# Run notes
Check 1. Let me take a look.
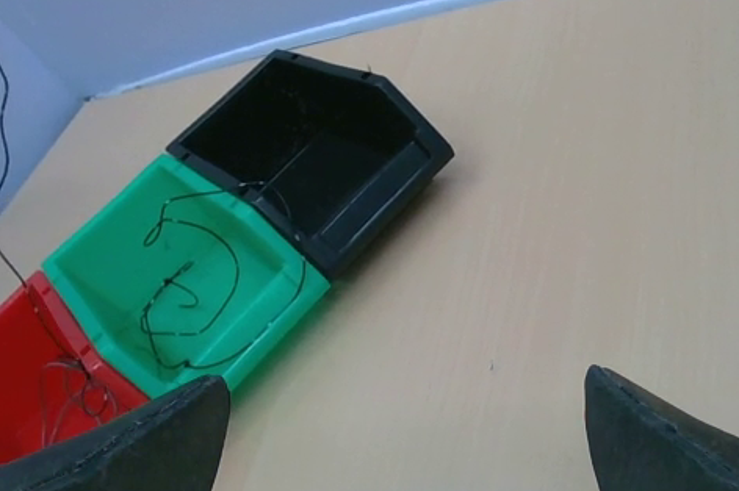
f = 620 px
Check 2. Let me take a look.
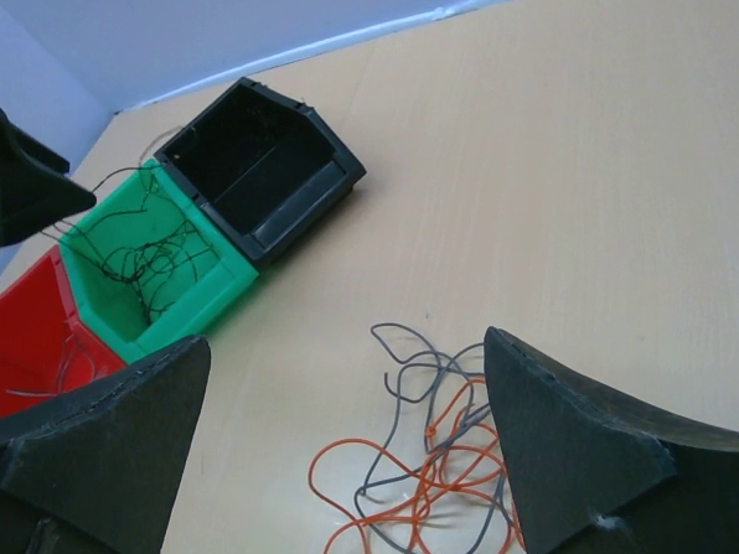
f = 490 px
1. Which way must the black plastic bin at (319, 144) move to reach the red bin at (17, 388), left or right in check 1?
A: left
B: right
A
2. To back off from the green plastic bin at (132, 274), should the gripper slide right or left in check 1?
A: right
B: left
A
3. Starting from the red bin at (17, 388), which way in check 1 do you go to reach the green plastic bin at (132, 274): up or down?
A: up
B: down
A
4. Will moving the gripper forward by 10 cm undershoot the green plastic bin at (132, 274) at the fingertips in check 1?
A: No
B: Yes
B
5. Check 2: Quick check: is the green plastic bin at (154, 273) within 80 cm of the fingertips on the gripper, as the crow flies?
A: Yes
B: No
A
